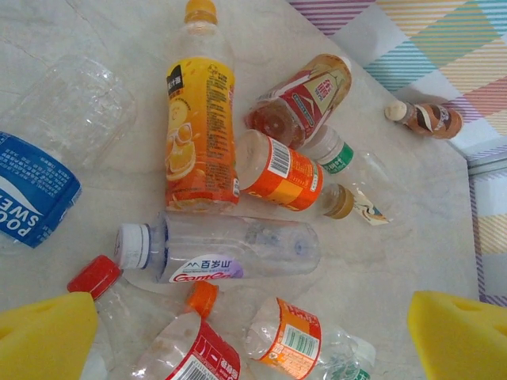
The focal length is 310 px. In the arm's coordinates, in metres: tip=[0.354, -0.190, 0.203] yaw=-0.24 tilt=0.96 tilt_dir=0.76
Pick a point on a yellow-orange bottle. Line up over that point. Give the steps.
Yellow-orange bottle: pixel (201, 177)
Spot straight below the gripper: (109, 298)
Error right in the picture ≈ 0.044 m
Error up in the picture ≈ 0.086 m
Picture right, in the arm's axes = (cos(yaw), sin(yaw)) = (cos(-0.24), sin(-0.24)) = (0.971, -0.238)
Picture up, in the arm's axes = (-sin(yaw), cos(yaw)) = (0.238, 0.971)
Move = error right × picture right + error up × picture up = 0.044 × (0.971, -0.238) + 0.086 × (0.238, 0.971) = (0.063, 0.073) m
Goal = tip + move = (0.354, -0.190) + (0.063, 0.073) = (0.417, -0.117) m
Distance to move = √(0.063² + 0.073²) = 0.096 m
Lined up to begin with (within 0.02 m)? 0.096 ≥ 0.02, so no
